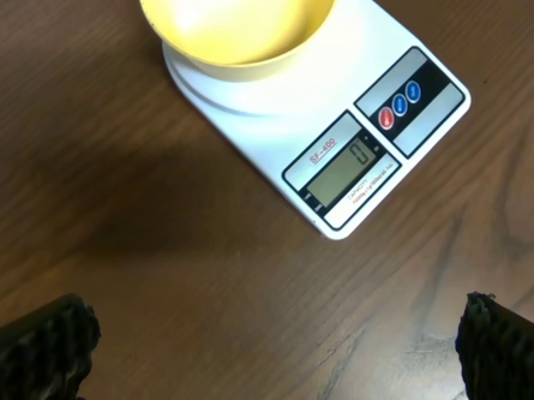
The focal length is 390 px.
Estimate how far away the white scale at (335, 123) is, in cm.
29.2
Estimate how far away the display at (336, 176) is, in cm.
27.6
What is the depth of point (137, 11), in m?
0.315
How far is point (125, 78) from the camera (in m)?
0.302
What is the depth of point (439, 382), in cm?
25.7
